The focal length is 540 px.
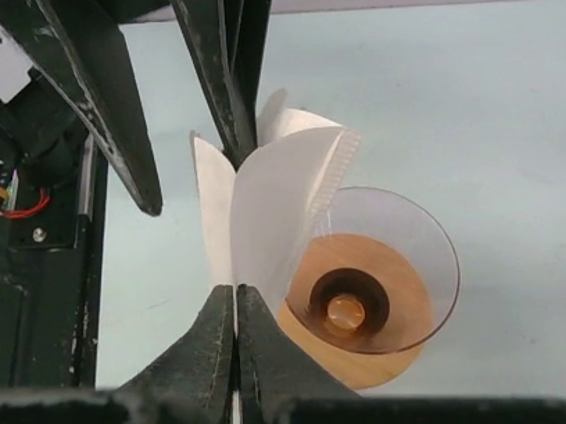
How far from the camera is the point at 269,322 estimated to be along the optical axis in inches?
4.48

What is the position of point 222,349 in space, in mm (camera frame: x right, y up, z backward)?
(-11, -25, -97)

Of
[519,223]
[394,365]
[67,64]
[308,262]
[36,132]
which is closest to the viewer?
[67,64]

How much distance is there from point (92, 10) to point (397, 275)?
0.294 m

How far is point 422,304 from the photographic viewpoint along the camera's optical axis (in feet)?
1.274

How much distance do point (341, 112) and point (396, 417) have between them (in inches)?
26.18

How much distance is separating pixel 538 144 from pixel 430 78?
15.4cm

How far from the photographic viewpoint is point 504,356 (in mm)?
533

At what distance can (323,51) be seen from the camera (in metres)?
0.734

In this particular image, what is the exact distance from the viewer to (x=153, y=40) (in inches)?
29.00

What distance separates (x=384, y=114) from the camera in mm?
683

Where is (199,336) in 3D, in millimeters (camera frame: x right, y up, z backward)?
(-16, -24, -104)

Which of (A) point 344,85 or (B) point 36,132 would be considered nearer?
(B) point 36,132

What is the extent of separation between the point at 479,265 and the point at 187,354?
53.7 centimetres

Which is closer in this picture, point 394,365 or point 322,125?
point 322,125

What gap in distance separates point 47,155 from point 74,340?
0.195 m

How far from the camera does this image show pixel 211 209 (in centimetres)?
16.5

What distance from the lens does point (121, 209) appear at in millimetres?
600

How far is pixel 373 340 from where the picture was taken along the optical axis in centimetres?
39.5

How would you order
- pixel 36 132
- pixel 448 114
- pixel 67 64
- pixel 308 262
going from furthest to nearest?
pixel 448 114
pixel 36 132
pixel 308 262
pixel 67 64

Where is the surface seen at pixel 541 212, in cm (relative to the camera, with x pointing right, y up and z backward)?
(28.4, -0.1, -61.8)

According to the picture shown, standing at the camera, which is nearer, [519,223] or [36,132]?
[36,132]

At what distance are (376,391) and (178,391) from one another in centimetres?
46.9
